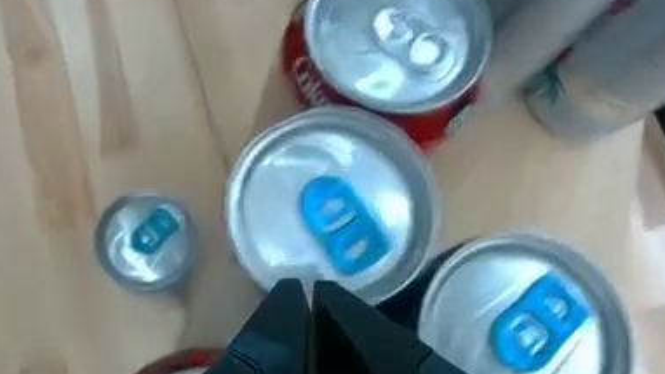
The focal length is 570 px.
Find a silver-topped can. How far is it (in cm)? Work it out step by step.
Position in the image: (331, 193)
Edges: (228, 189), (437, 214)
Size in the image = √((437 − 228)² + (214 − 189)²) = 210 px
Actual size ≈ 5.3 cm
Depth = focal length × actual size / size in the image = 570 × 5.3 / 210 = 14.4 cm
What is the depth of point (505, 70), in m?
0.255
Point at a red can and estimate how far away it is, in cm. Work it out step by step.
Position in the image: (390, 28)
Edges: (301, 7), (482, 70)
Size in the image = √((482 − 301)² + (70 − 7)²) = 192 px
Actual size ≈ 5.6 cm
Depth = focal length × actual size / size in the image = 570 × 5.6 / 192 = 16.6 cm
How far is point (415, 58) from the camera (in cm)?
16.6
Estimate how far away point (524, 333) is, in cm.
13.4
